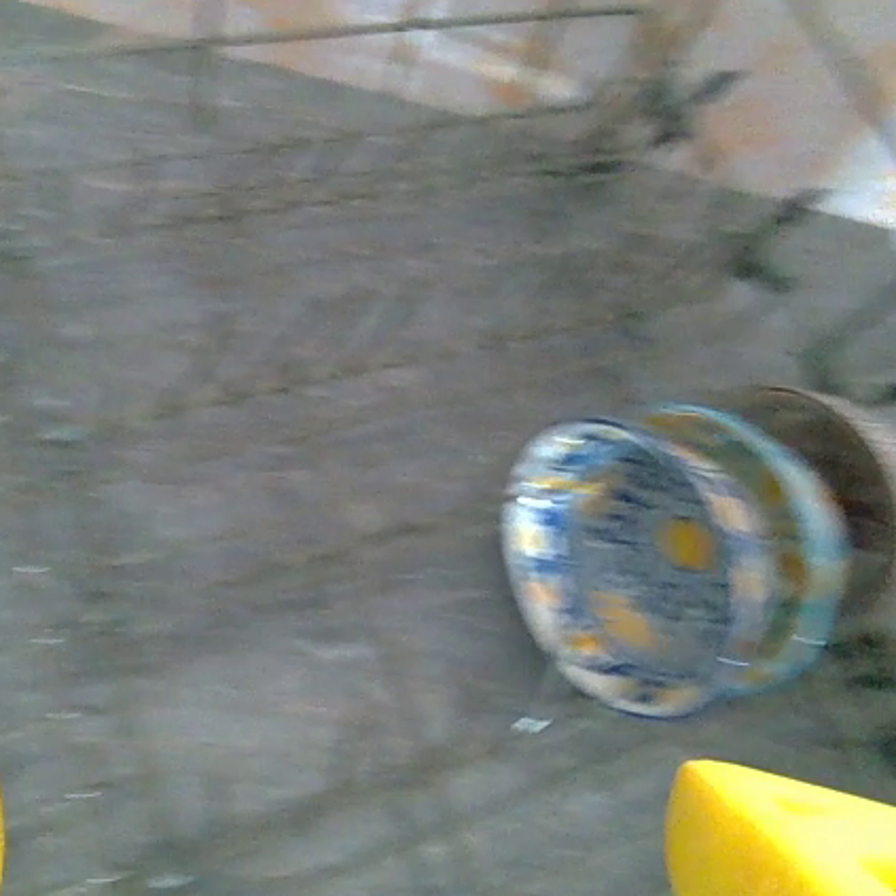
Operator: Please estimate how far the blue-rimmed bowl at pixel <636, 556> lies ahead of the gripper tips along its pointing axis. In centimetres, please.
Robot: 24.9 centimetres
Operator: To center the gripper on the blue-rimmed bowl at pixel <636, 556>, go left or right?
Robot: Right
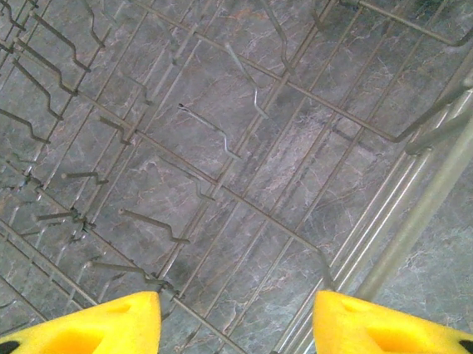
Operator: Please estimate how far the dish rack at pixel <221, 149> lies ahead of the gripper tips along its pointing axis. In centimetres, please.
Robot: 24.3 centimetres
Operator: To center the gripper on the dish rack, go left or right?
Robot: Left
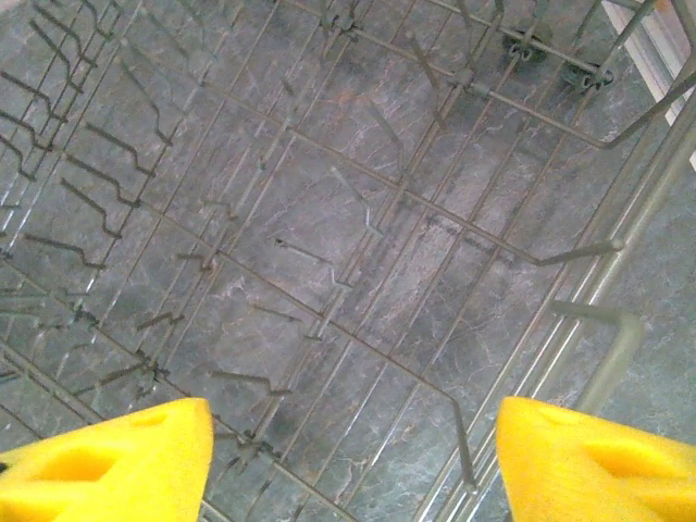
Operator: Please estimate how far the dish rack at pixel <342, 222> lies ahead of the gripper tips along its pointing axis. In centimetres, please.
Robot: 25.5 centimetres
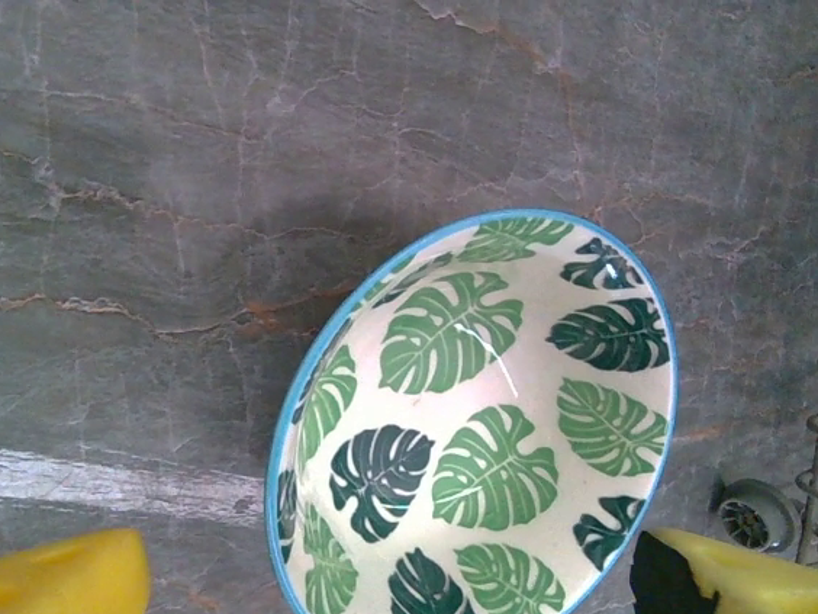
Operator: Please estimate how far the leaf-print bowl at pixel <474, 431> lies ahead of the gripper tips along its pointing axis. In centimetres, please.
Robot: 9.2 centimetres
